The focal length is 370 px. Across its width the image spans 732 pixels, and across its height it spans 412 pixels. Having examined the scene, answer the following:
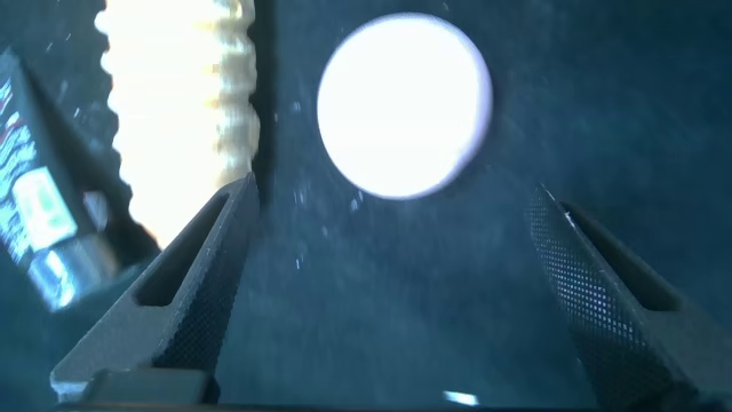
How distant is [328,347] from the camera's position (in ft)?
0.780

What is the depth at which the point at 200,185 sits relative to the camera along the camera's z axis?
0.546 feet

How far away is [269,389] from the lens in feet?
0.870

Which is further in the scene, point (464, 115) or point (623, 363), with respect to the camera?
point (464, 115)

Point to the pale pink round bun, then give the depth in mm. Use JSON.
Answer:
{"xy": [403, 105], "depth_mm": 131}

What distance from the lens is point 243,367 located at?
0.857 ft

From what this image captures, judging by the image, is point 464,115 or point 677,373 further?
point 464,115

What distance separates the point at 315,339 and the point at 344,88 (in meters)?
0.165

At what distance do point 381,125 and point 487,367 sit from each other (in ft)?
0.542

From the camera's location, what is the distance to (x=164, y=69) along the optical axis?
145 mm

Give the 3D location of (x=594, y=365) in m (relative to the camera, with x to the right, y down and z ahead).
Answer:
(0.057, 0.038, 0.091)

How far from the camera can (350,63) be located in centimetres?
13.0

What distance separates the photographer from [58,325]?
27.8 centimetres

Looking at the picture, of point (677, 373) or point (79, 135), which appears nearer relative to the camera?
point (677, 373)

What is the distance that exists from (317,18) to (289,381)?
227 millimetres

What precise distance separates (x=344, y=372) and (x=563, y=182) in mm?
175

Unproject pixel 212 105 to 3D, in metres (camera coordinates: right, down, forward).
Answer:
(-0.063, -0.043, 0.154)

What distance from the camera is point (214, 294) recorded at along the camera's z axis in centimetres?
8.8
